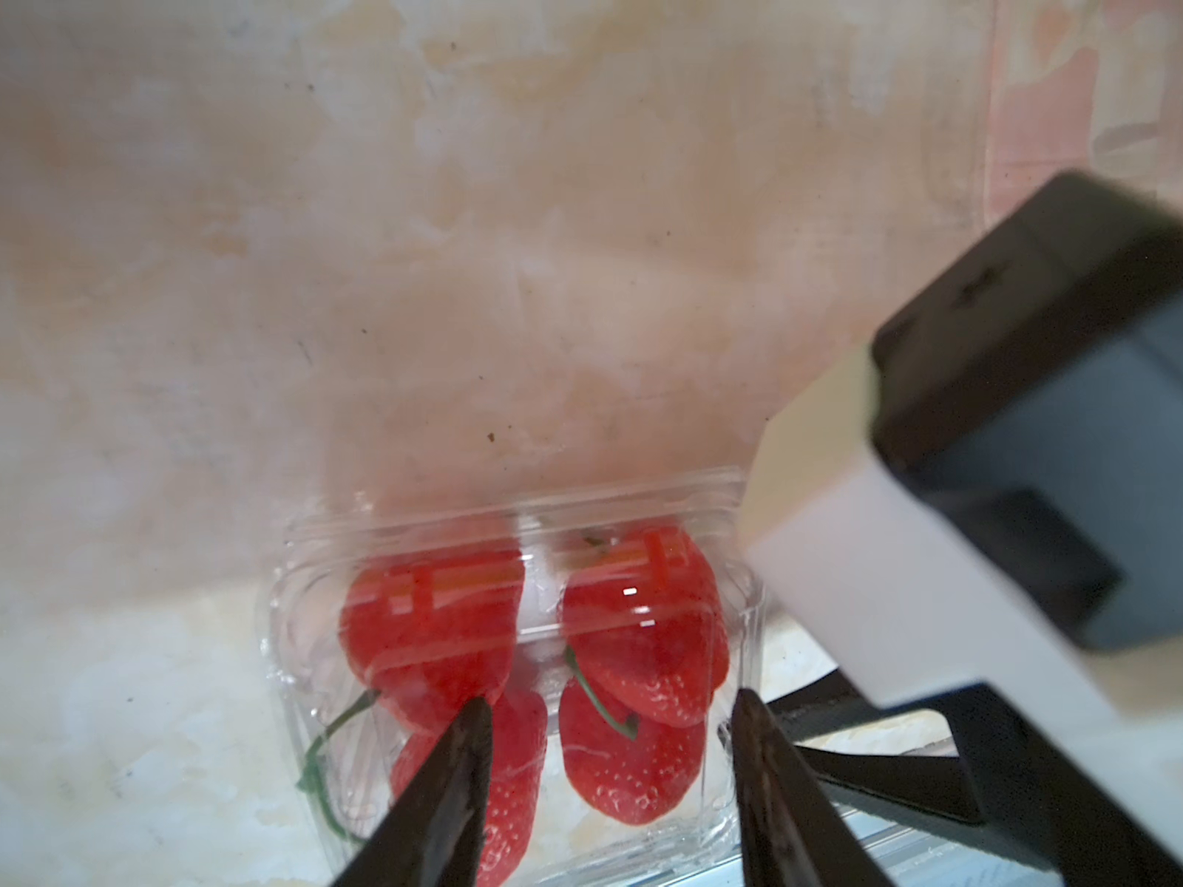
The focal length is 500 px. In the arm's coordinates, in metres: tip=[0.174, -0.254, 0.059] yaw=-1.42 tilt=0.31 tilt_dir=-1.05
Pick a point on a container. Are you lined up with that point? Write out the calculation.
Container: at (556, 552)
Spot straight below the gripper: (558, 574)
Gap right in the picture: about 0.000 m
Gap up in the picture: about 0.006 m
Picture right, in the arm's axes = (cos(yaw), sin(yaw)) = (cos(-1.42), sin(-1.42)) = (0.150, -0.989)
Picture up, in the arm's axes = (-sin(yaw), cos(yaw)) = (0.989, 0.150)
Move = gap right * picture right + gap up * picture up = 0.000 * (0.150, -0.989) + 0.006 * (0.989, 0.150) = (0.006, 0.001) m
Target = tip + move = (0.174, -0.254) + (0.006, 0.001) = (0.180, -0.253) m
Length of the move = sqrt(0.006^2 + 0.001^2) = 0.006 m
Lined up (within 0.02 m)? 0.006 < 0.02, so yes
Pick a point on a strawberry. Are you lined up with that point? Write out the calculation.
Strawberry: at (506, 826)
Spot straight below the gripper: (558, 574)
Gap right in the picture: about -0.020 m
Gap up in the picture: about -0.032 m
Picture right, in the arm's axes = (cos(yaw), sin(yaw)) = (cos(-1.42), sin(-1.42)) = (0.150, -0.989)
Picture up, in the arm's axes = (-sin(yaw), cos(yaw)) = (0.989, 0.150)
Move = gap right * picture right + gap up * picture up = -0.020 * (0.150, -0.989) + (-0.032) * (0.989, 0.150) = (-0.035, 0.015) m
Target = tip + move = (0.174, -0.254) + (-0.035, 0.015) = (0.139, -0.239) m
Length of the move = sqrt((-0.035)^2 + 0.015^2) = 0.038 m
Lined up (within 0.02 m)? 0.038 >= 0.02, so no
